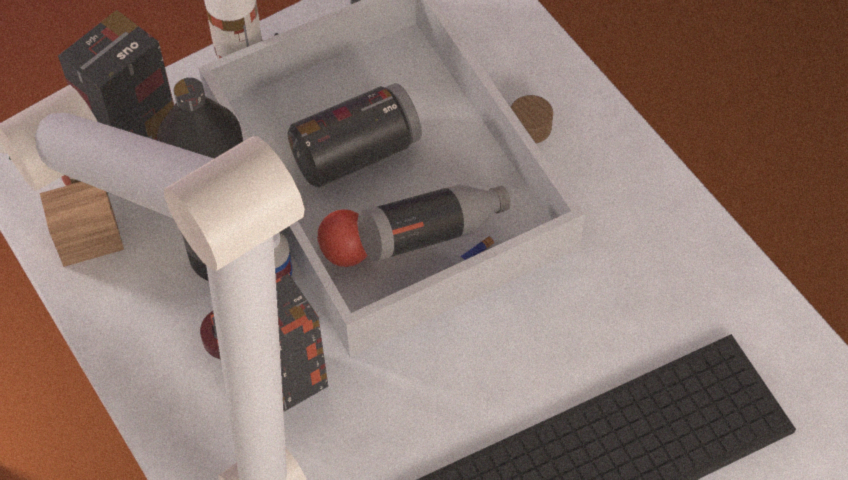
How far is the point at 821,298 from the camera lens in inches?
98.90

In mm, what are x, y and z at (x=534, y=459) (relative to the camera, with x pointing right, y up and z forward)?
(118, -234, 1619)

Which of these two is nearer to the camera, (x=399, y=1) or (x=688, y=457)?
(x=688, y=457)

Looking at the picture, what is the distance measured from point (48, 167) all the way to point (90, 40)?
61.5 centimetres

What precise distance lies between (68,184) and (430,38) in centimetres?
48.6

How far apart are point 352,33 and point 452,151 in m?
0.204

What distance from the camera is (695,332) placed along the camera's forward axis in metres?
1.717

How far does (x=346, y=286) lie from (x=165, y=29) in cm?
122.8

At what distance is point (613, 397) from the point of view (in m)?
1.659

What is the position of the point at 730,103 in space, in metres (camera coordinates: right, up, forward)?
(0.549, 0.244, 2.724)

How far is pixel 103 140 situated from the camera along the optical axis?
41.33 inches

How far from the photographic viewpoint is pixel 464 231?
67.77 inches

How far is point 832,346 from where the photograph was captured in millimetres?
1706

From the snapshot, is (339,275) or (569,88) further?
(569,88)

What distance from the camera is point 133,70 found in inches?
67.90

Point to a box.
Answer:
(120, 76)

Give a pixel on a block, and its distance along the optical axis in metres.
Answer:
(81, 222), 1.709 metres

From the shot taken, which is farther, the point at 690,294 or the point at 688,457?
the point at 690,294

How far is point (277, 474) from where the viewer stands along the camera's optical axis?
1362 millimetres
